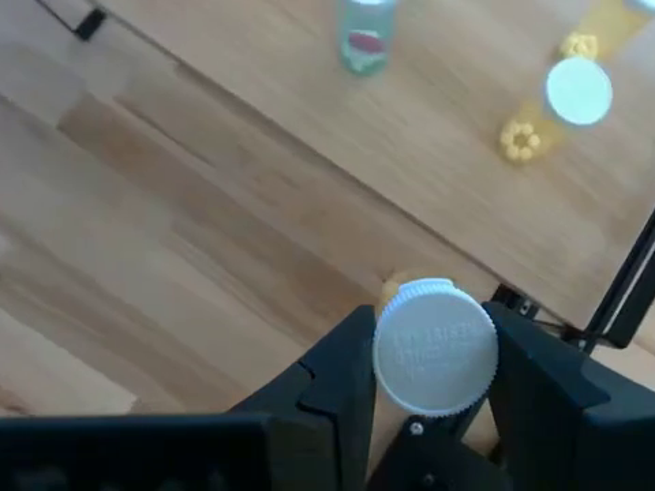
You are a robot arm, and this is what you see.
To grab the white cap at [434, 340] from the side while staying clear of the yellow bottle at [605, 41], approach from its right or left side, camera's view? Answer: Left
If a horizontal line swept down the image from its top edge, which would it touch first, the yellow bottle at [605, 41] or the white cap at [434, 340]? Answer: The yellow bottle
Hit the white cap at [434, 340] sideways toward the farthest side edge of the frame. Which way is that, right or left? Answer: Left
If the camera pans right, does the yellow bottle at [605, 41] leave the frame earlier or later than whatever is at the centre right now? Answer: Later
